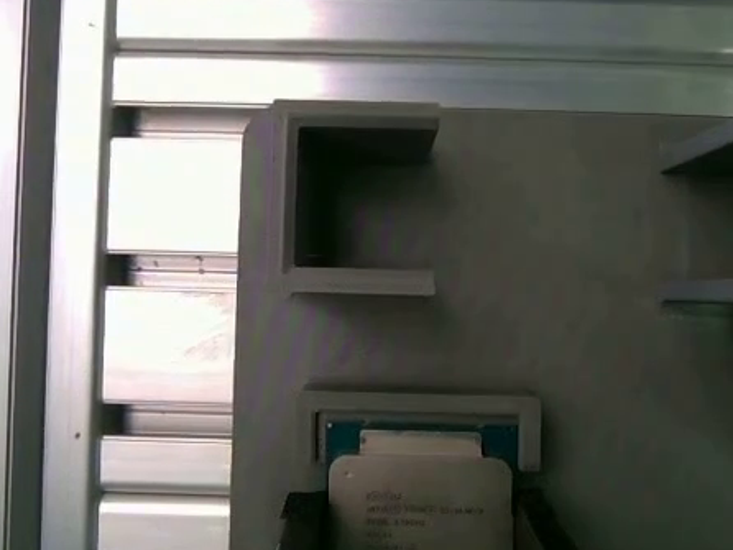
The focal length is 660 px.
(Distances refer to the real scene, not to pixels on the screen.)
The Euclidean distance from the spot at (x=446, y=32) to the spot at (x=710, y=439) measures 12.7 centimetres.
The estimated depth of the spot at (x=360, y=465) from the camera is 15.1 centimetres.
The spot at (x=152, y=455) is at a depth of 17.6 centimetres.
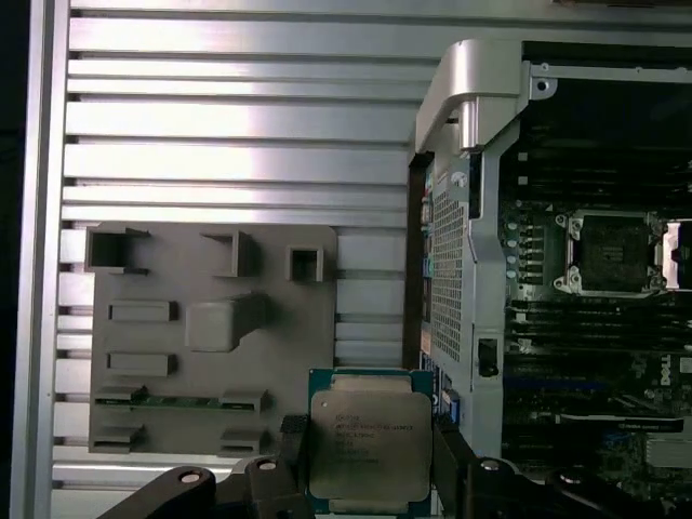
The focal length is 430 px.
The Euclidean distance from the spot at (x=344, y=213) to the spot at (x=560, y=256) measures 19.4 centimetres.
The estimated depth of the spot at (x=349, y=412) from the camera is 15.0 centimetres.
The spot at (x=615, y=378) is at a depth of 37.1 centimetres.
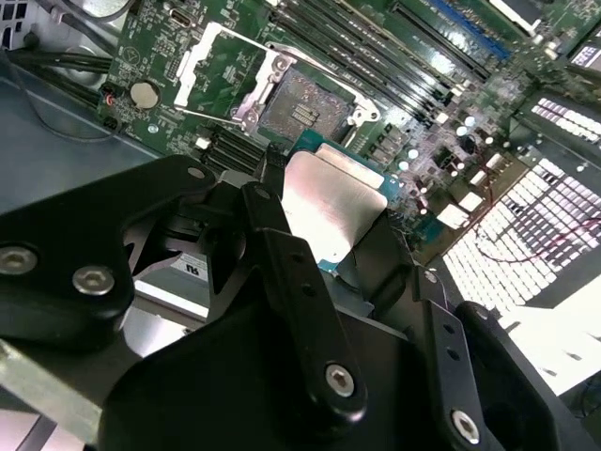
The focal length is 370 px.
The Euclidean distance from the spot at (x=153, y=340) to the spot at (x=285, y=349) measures 39.8 centimetres.
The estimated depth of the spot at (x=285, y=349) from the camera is 6.7 centimetres.
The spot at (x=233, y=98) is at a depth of 28.8 centimetres.
